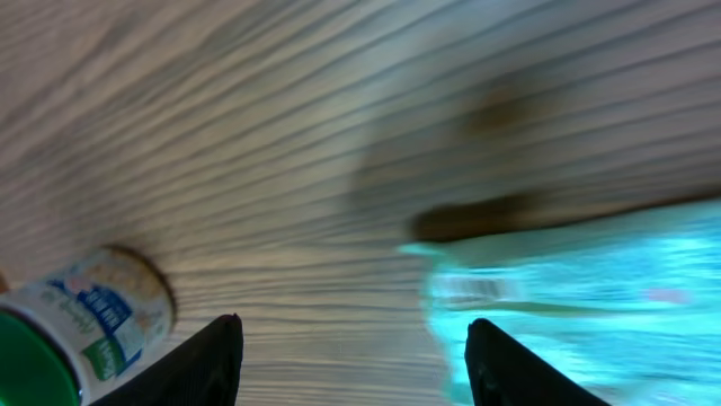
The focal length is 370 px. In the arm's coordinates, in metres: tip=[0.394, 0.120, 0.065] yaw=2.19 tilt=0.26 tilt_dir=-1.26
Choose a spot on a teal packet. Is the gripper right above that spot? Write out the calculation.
Teal packet: pixel (586, 294)
Going straight down, the gripper lands at: (398, 226)
Gap right in the picture ≈ 0.079 m
Gap up in the picture ≈ -0.020 m
Picture right, in the arm's axes = (cos(yaw), sin(yaw)) = (cos(2.19), sin(2.19)) = (-0.580, 0.814)
Picture up, in the arm's axes = (-sin(yaw), cos(yaw)) = (-0.814, -0.580)
Move = gap right * picture right + gap up * picture up = 0.079 * (-0.580, 0.814) + (-0.020) * (-0.814, -0.580) = (-0.030, 0.076) m
Goal = tip + move = (0.394, 0.120) + (-0.030, 0.076) = (0.364, 0.196) m
Distance to move = sqrt((-0.030)^2 + 0.076^2) = 0.082 m
Lined up (within 0.02 m)? 0.082 >= 0.02, so no
